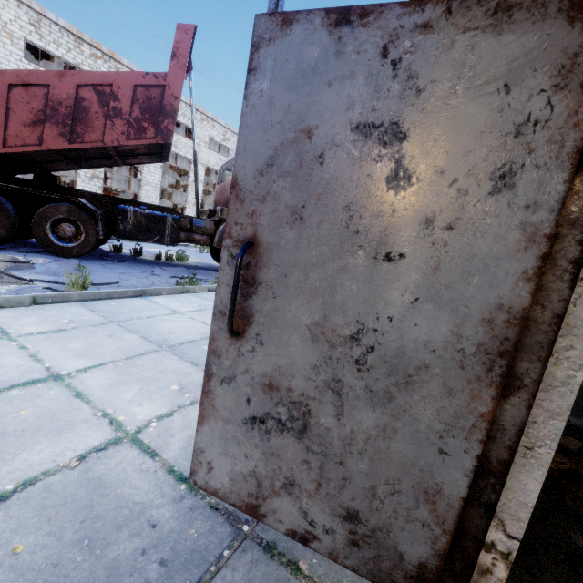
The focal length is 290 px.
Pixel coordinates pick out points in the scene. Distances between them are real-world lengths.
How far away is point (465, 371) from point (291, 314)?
26.5 inches

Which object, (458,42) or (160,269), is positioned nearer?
(458,42)

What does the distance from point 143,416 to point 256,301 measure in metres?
1.50

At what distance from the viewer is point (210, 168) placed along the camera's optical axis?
97.0 feet

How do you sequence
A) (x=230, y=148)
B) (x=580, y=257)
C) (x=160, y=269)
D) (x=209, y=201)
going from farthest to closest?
(x=209, y=201), (x=230, y=148), (x=160, y=269), (x=580, y=257)

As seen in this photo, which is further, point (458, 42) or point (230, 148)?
point (230, 148)

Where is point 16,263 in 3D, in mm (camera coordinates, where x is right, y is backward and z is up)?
(-5410, -5742, 547)

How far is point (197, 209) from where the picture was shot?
9.05 meters

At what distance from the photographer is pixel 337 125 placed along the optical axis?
1089mm

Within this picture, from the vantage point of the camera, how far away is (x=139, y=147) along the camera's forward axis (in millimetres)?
7344

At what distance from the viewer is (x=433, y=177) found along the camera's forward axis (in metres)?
1.00

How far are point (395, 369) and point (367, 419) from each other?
24 centimetres

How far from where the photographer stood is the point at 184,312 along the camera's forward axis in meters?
4.64

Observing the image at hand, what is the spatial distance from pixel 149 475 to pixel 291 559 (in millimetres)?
870

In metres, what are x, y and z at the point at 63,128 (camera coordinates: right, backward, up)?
(-4.89, -6.25, 3.49)

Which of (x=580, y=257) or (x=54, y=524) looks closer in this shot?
(x=580, y=257)

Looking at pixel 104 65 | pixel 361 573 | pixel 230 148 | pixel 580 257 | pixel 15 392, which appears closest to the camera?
pixel 580 257

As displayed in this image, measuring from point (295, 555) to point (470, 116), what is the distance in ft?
6.36

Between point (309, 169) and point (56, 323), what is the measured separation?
144 inches

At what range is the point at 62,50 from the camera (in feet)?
56.8

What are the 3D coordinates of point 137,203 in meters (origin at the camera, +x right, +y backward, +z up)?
(-4.15, -7.83, 2.36)

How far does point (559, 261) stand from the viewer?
0.93m

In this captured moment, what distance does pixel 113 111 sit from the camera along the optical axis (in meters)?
6.52
